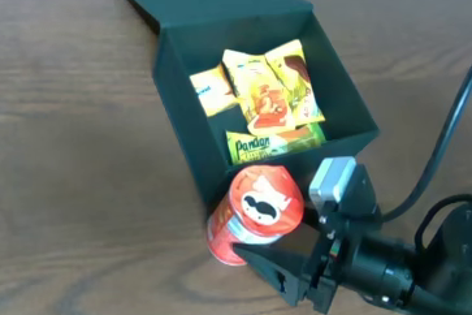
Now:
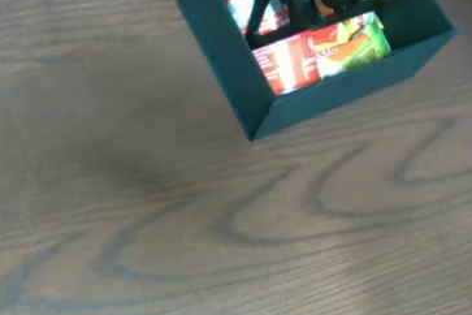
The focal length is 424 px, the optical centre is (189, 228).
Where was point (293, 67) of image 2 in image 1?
[247, 144]
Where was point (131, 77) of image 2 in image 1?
[105, 140]
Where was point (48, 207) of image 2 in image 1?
[14, 250]
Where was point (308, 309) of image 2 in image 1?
out of view
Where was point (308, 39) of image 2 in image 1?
[262, 122]
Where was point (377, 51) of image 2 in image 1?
[316, 139]
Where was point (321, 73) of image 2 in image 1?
[271, 151]
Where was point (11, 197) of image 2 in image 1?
out of view
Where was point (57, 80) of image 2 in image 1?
[37, 134]
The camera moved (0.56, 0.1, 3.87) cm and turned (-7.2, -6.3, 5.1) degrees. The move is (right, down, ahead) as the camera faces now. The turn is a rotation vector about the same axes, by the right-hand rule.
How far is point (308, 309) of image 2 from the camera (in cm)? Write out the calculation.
In image 1: out of view, so can't triangulate
Depth ≈ 39.0 cm
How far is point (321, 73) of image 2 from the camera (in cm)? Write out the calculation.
In image 1: (271, 151)
Lens distortion: small
Corrected for the turn = (271, 151) rotated by (7.2, 6.3, -5.1) degrees = (314, 82)
Parallax in y = 82 - 73 = 9 px, too small to triangulate
Depth ≈ 40.0 cm
